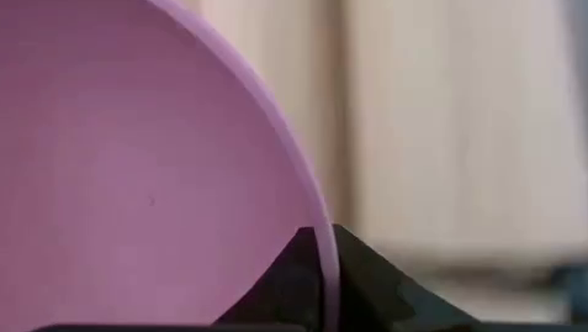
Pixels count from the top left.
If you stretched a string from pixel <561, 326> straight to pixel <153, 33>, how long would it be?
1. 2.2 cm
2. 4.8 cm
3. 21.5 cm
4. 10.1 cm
4
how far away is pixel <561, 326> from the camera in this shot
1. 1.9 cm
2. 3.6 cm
2
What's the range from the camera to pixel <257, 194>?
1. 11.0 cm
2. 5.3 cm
1
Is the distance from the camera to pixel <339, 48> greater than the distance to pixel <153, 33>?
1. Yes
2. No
1
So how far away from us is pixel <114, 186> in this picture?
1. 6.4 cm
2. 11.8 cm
2
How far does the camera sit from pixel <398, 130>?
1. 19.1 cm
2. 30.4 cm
2
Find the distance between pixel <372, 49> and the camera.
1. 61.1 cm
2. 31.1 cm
2
